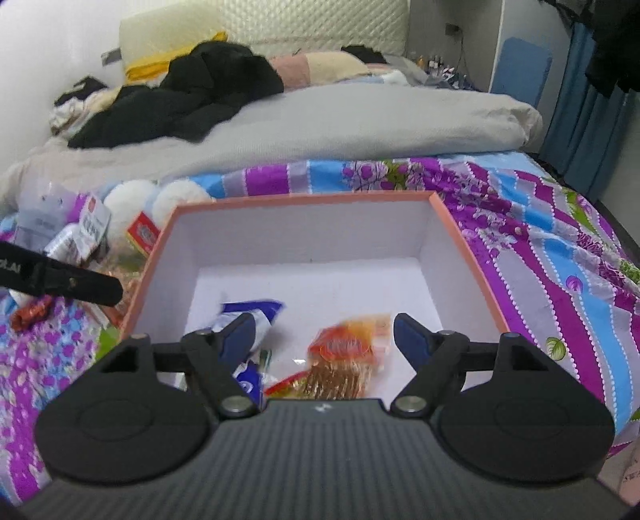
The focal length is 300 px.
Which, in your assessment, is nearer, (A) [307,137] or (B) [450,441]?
(B) [450,441]

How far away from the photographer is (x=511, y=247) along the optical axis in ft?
1.414

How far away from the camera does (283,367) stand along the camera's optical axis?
313mm

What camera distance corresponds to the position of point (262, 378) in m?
0.294

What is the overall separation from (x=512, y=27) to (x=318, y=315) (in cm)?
187.9

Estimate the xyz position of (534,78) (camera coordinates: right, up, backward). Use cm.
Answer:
(108.1, 88.2, -105.4)

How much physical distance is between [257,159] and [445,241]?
37.8 centimetres

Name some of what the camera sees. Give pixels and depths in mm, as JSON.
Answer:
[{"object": "grey duvet", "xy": [320, 120], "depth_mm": 643}]

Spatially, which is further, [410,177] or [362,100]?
[362,100]

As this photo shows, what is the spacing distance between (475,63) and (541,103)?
1.910 feet

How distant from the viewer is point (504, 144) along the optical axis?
0.700 m

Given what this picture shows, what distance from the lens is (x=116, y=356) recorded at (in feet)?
0.223

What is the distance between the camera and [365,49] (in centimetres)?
123.9

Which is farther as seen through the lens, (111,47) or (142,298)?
(111,47)

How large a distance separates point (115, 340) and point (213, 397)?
380 mm

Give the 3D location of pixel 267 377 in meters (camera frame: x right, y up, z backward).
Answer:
(-0.064, -0.142, -0.303)

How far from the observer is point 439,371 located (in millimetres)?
69

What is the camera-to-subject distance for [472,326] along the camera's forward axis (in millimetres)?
267
